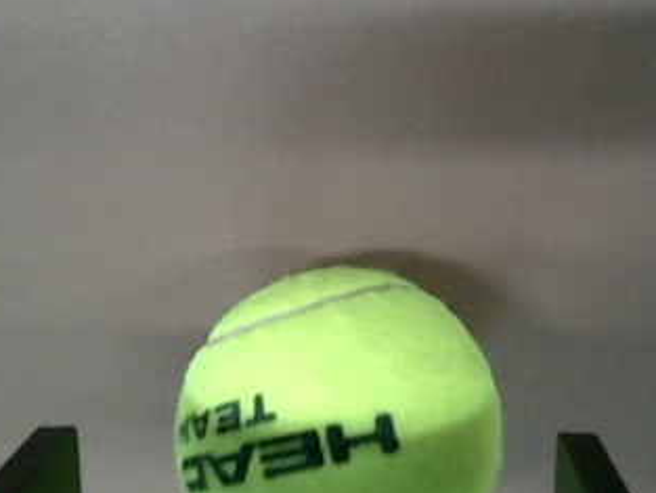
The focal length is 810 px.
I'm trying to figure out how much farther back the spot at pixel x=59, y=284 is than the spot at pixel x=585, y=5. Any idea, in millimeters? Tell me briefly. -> Around 48 mm deeper.
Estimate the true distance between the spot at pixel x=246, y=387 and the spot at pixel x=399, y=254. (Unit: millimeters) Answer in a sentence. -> It's about 51 mm.
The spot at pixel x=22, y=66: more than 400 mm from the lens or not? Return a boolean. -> False
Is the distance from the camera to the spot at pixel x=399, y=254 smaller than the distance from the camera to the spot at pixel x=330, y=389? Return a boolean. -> False
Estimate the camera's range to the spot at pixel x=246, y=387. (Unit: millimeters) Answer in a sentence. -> The camera is 154 mm from the spot at pixel x=246, y=387.
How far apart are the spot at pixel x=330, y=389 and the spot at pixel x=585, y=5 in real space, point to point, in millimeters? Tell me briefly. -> About 90 mm, straight-line.
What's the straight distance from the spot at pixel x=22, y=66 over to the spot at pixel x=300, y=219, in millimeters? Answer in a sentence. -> I'd say 72 mm.
